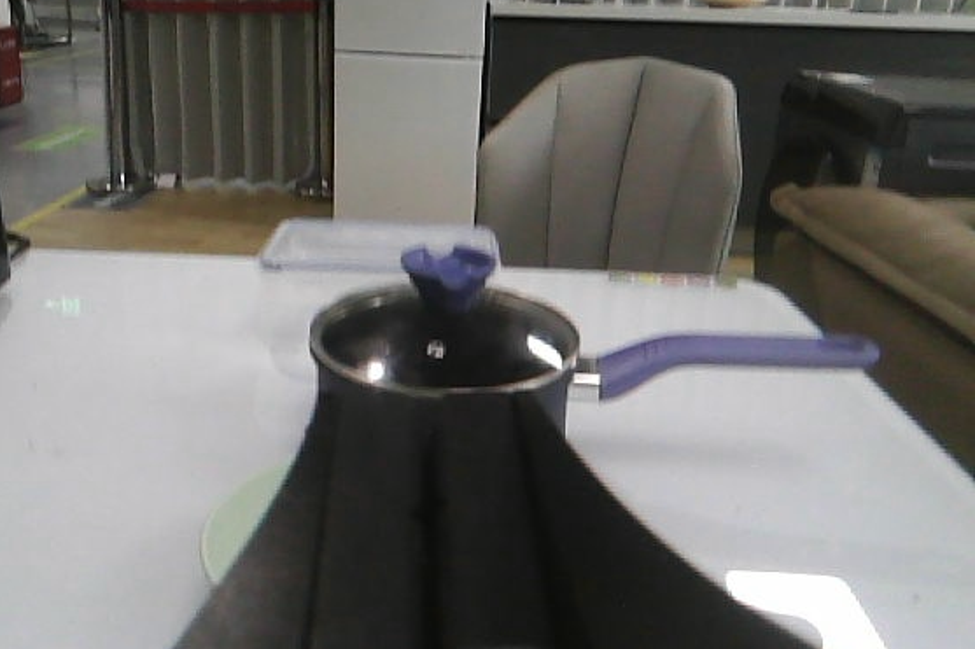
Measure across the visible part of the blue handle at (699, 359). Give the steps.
Physical span: about 16.6 cm
Endpoints: (600, 371), (869, 339)
Apparent span = sqrt((869 - 600)^2 + (371 - 339)^2) = 271 px
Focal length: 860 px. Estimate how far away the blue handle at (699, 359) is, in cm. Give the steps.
Depth = focal length * physical span / apparent span = 860 * 16.6 / 271 = 52.7 cm
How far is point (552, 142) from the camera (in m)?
1.656
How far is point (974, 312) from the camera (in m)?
1.187
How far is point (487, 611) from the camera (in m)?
0.078
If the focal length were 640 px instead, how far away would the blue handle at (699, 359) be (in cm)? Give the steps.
Depth = focal length * physical span / apparent span = 640 * 16.6 / 271 = 39.2 cm
